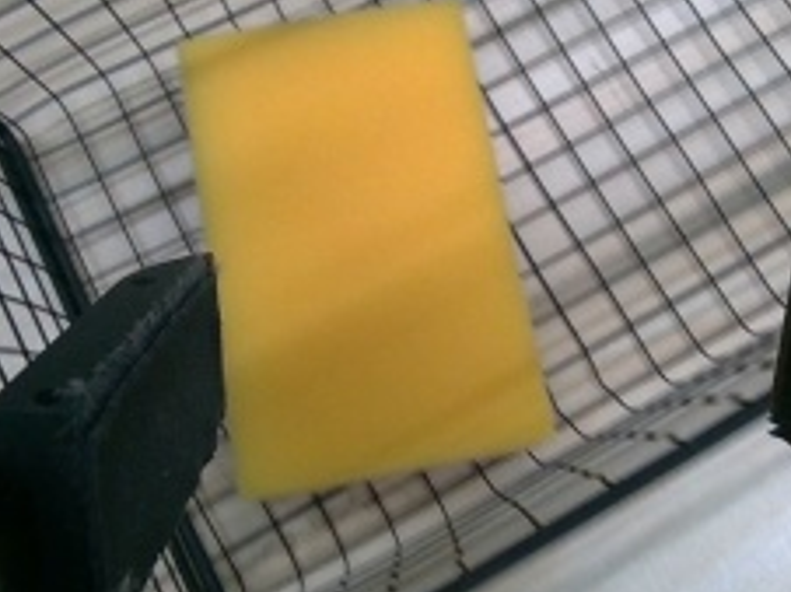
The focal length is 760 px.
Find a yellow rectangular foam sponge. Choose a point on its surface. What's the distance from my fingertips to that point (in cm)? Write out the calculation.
Where the fingertips would meet: pixel (498, 299), depth ≈ 11.4 cm
Yellow rectangular foam sponge: pixel (379, 345), depth ≈ 16.4 cm
Ahead = object depth - fingertip depth = 16.4 - 11.4 = 5.0 cm
Right of the fingertips ≈ -2.1 cm
Down from the fingertips ≈ 1.3 cm
Total distance = √(ahead² + right² + down²) = √(5.0² + (-2.1)² + 1.3²) = 5.6 cm
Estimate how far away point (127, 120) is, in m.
0.210
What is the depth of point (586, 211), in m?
0.207
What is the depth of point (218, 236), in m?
0.170
